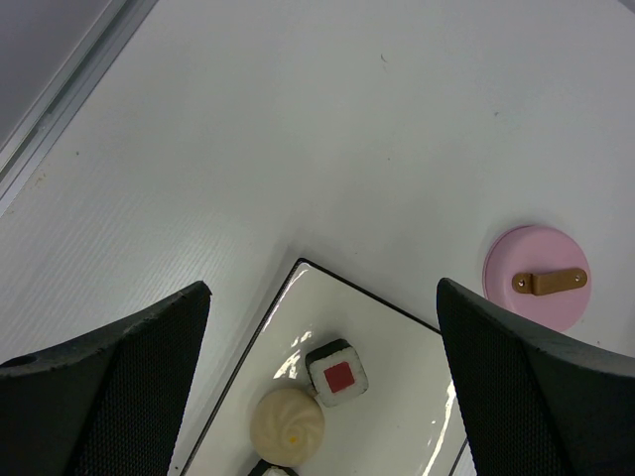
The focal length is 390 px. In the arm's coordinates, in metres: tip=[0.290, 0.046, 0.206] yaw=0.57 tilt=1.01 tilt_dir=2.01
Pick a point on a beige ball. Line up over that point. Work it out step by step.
Beige ball: pixel (288, 420)
Going straight down, the gripper lands at: (277, 286)
Error right in the picture ≈ 0.005 m
Error up in the picture ≈ -0.101 m
Picture right, in the arm's axes = (cos(yaw), sin(yaw)) = (cos(0.57), sin(0.57)) = (0.842, 0.540)
Picture up, in the arm's axes = (-sin(yaw), cos(yaw)) = (-0.540, 0.842)
Move = error right * picture right + error up * picture up = 0.005 * (0.842, 0.540) + (-0.101) * (-0.540, 0.842) = (0.059, -0.082) m
New position = tip + move = (0.290, 0.046) + (0.059, -0.082) = (0.349, -0.036) m
Distance to move = sqrt(0.059^2 + (-0.082)^2) = 0.101 m
Already lined up (within 0.02 m)? 0.101 >= 0.02, so no
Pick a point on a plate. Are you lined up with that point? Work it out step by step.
Plate: pixel (400, 428)
Going straight down, the gripper lands at: (277, 286)
Error right in the picture ≈ 0.109 m
Error up in the picture ≈ -0.127 m
Picture right, in the arm's axes = (cos(yaw), sin(yaw)) = (cos(0.57), sin(0.57)) = (0.842, 0.540)
Picture up, in the arm's axes = (-sin(yaw), cos(yaw)) = (-0.540, 0.842)
Move = error right * picture right + error up * picture up = 0.109 * (0.842, 0.540) + (-0.127) * (-0.540, 0.842) = (0.160, -0.048) m
New position = tip + move = (0.290, 0.046) + (0.160, -0.048) = (0.450, -0.002) m
Distance to move = sqrt(0.160^2 + (-0.048)^2) = 0.167 m
Lined up (within 0.02 m)? 0.167 >= 0.02, so no
